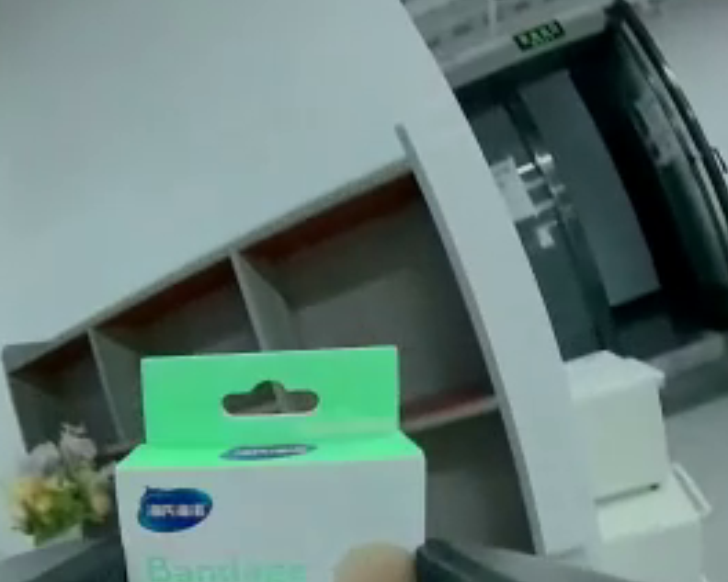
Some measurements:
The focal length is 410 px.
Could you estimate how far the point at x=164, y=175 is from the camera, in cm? That's 69.0 cm.
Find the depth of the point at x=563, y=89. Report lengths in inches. Looks like 120.9 in.
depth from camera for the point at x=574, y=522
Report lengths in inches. Roughly 20.8 in.
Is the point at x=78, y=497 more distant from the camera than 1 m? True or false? False
